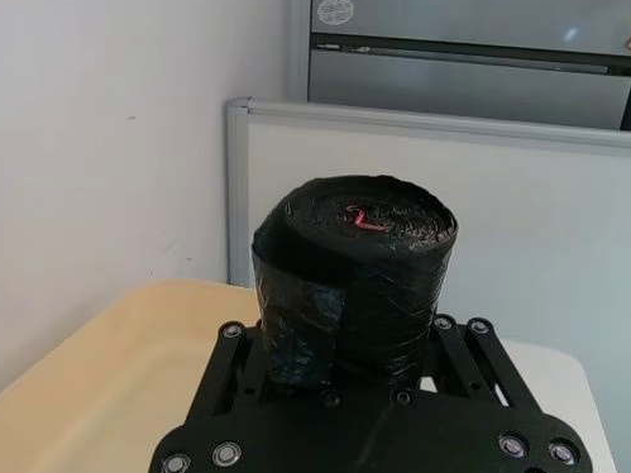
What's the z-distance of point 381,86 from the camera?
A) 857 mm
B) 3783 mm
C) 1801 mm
A)
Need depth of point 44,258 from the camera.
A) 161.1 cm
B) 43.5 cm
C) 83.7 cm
B)
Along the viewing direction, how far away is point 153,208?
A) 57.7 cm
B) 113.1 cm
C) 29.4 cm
A)
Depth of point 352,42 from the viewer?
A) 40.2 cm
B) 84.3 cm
B)
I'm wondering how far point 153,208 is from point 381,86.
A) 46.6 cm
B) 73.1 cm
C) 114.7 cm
A)
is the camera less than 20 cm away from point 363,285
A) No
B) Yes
B)
